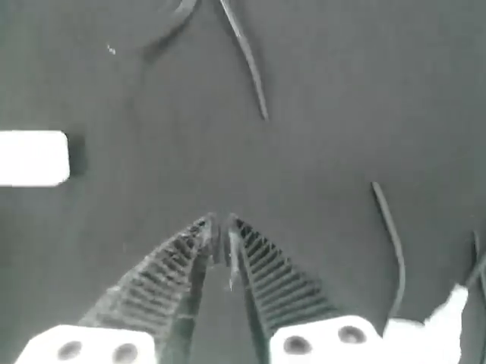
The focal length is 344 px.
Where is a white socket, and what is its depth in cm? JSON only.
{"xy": [32, 158], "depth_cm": 23.7}
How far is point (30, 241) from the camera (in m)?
0.252
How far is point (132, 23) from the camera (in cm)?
22.9
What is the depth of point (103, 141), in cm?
24.3
